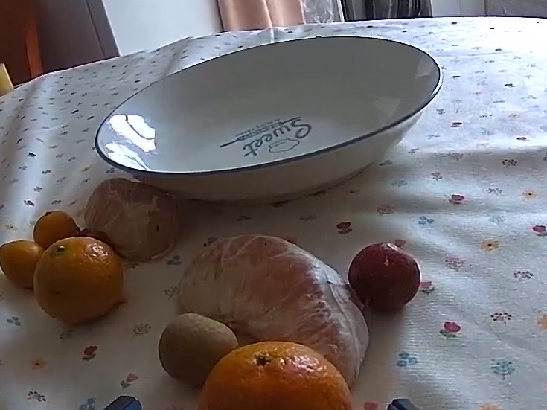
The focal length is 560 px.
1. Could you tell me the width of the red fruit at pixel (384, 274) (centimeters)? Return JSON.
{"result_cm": 2.6}
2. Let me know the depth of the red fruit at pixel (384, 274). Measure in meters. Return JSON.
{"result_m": 0.197}
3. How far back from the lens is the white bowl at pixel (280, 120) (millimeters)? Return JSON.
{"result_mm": 359}
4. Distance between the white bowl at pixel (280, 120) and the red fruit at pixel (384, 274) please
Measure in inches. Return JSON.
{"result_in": 7.6}
